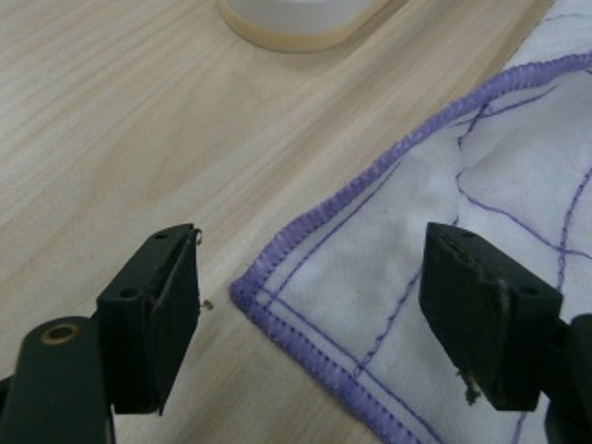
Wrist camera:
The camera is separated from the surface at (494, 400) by 7 cm.
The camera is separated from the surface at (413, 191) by 14 cm.
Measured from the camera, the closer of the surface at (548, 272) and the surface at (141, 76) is the surface at (548, 272).
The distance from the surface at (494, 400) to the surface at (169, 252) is 7 cm.
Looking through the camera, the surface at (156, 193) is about 13 cm away.
